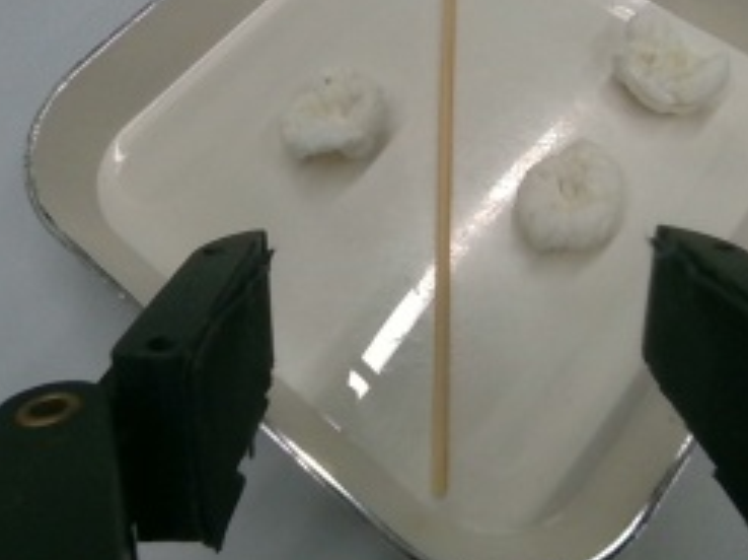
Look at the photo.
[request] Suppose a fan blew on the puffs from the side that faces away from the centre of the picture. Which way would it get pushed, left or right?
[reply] Left
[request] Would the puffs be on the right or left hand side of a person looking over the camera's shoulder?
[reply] Right
